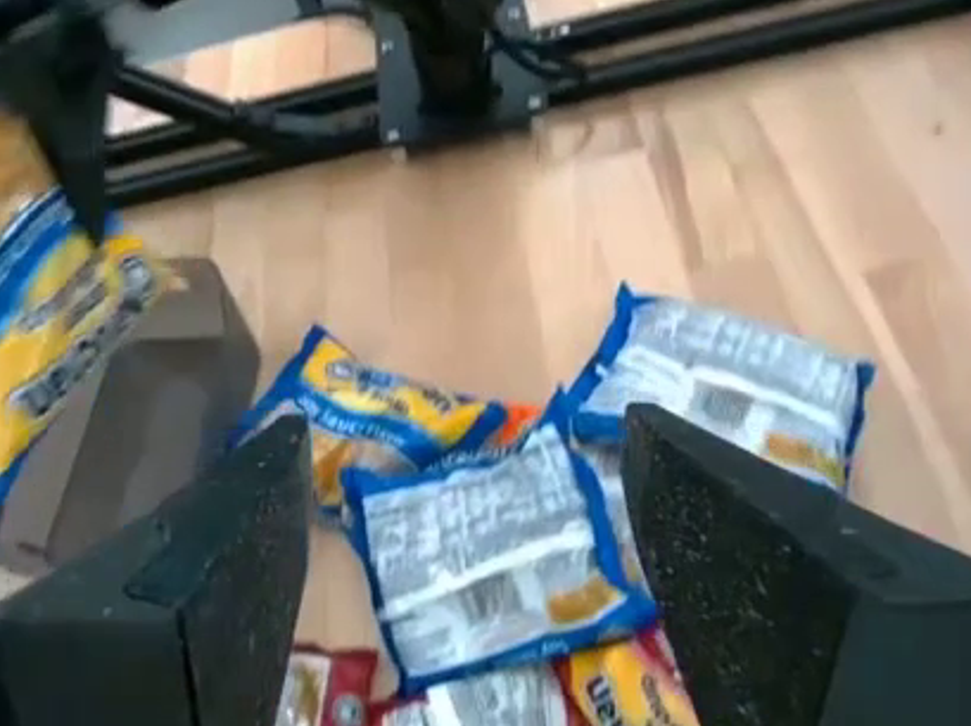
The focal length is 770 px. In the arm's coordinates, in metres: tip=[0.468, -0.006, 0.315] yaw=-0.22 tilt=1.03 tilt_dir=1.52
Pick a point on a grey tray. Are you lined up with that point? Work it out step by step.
Grey tray: pixel (141, 406)
Where the gripper would land if lowered vertically: below the image
Error right in the image ~ -0.245 m
Error up in the image ~ 0.198 m
Image right, in the arm's axes = (cos(yaw), sin(yaw)) = (cos(-0.22), sin(-0.22)) = (0.976, -0.218)
Image up, in the arm's axes = (-sin(yaw), cos(yaw)) = (0.218, 0.976)
Move = error right * image right + error up * image up = -0.245 * (0.976, -0.218) + 0.198 * (0.218, 0.976) = (-0.196, 0.247) m
New position = tip + move = (0.468, -0.006) + (-0.196, 0.247) = (0.272, 0.241) m
Length of the move = sqrt((-0.196)**2 + 0.247**2) = 0.315 m
Lined up (within 0.02 m)? 0.315 >= 0.02, so no
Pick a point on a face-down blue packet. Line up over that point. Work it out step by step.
Face-down blue packet: pixel (473, 551)
Where the gripper would land if lowered vertically: below the image
Error right in the image ~ -0.040 m
Error up in the image ~ 0.083 m
Image right, in the arm's axes = (cos(yaw), sin(yaw)) = (cos(-0.22), sin(-0.22)) = (0.976, -0.218)
Image up, in the arm's axes = (-sin(yaw), cos(yaw)) = (0.218, 0.976)
Move = error right * image right + error up * image up = -0.040 * (0.976, -0.218) + 0.083 * (0.218, 0.976) = (-0.021, 0.090) m
New position = tip + move = (0.468, -0.006) + (-0.021, 0.090) = (0.447, 0.084) m
Length of the move = sqrt((-0.021)**2 + 0.090**2) = 0.092 m
Lined up before the move (within 0.02 m)? 0.092 >= 0.02, so no
